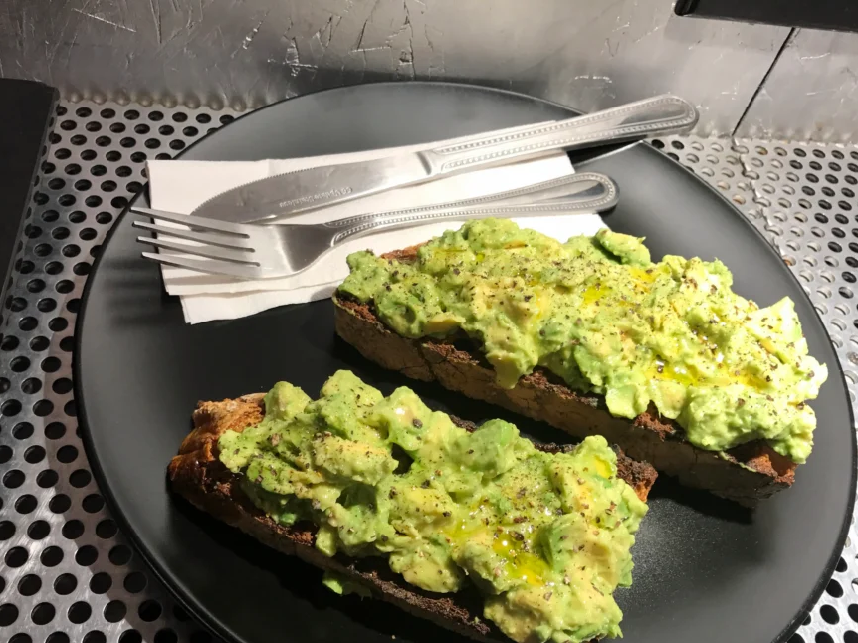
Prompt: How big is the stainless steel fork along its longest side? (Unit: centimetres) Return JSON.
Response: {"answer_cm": 18.5}

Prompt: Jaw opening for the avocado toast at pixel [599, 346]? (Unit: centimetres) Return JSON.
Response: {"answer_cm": 7.2}

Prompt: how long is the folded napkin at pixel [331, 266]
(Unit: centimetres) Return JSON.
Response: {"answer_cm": 17.6}

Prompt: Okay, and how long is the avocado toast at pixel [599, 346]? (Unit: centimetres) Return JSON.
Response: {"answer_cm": 16.9}

